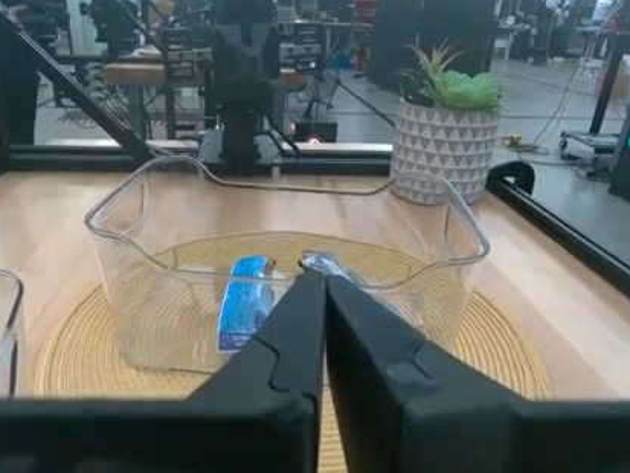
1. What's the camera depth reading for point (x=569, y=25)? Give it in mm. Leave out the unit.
4550
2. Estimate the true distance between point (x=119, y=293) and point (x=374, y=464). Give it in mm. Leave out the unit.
275
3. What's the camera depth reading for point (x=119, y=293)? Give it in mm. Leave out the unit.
312
